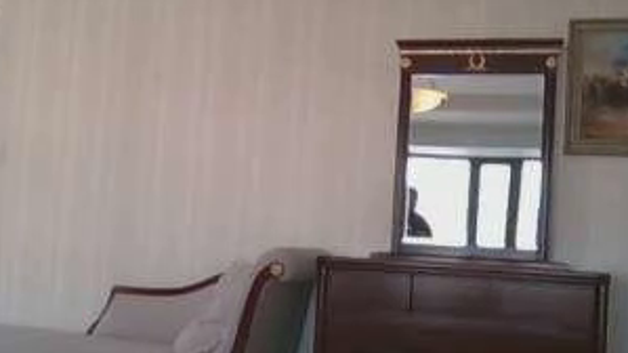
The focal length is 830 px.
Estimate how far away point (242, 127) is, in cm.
404.9
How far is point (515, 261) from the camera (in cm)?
358.5
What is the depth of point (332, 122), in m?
3.930
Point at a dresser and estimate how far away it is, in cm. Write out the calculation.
Location: (477, 326)
Edges: (316, 324), (606, 330)
Span in the image = √((606 - 316)² + (330 - 324)²) = 290 px
Physical span ≈ 112.9 cm
Depth = focal length · physical span / span in the image = 830 · 112.9 / 290 = 323.1 cm
